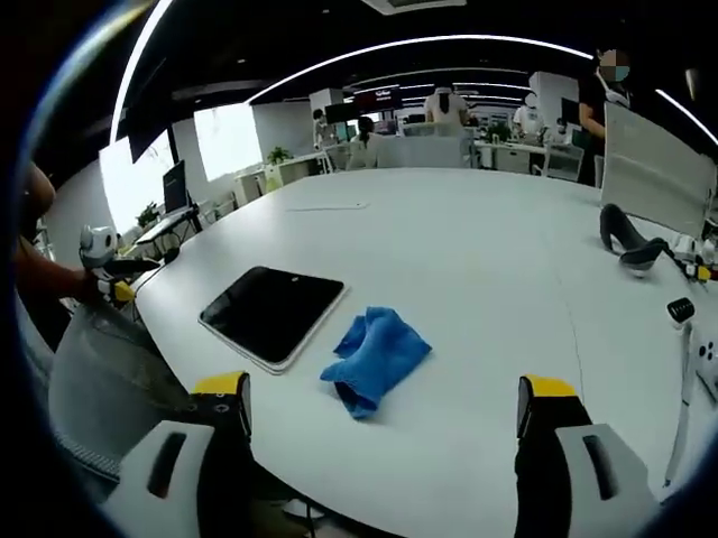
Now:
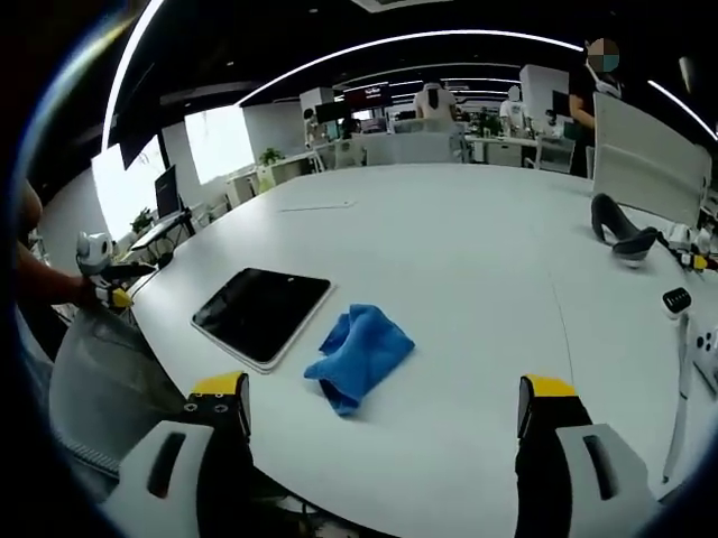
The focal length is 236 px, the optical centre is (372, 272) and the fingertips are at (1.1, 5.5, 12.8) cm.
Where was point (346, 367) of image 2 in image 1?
[365, 369]
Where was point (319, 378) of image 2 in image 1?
[335, 380]
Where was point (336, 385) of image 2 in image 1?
[354, 388]
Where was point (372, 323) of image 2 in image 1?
[391, 326]
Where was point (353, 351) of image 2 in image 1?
[372, 354]
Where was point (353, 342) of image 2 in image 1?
[373, 345]
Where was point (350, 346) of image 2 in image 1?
[369, 349]
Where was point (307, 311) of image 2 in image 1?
[321, 312]
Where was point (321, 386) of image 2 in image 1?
[336, 388]
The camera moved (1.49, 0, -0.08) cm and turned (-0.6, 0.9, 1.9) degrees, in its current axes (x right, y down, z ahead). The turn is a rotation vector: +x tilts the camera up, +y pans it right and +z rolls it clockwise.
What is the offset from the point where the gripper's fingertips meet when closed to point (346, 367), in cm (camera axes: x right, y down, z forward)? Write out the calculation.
Match in image 1: (365, 369)
Lens distortion: too large to triangulate
Estimated depth ≈ 18.7 cm
Right of the camera ≈ -2.2 cm
Down from the camera ≈ 7.9 cm
Offset = (right, down, depth) − fingertips = (-2.2, 7.9, 18.7) − (1.1, 5.5, 12.8) = (-3.3, 2.4, 5.9) cm
Between the fingers? no
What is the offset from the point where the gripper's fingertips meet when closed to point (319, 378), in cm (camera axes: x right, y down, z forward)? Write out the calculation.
Match in image 1: (335, 380)
Lens distortion: too large to triangulate
Estimated depth ≈ 18.7 cm
Right of the camera ≈ -4.6 cm
Down from the camera ≈ 9.2 cm
Offset = (right, down, depth) − fingertips = (-4.6, 9.2, 18.7) − (1.1, 5.5, 12.8) = (-5.7, 3.7, 5.9) cm
Between the fingers? no
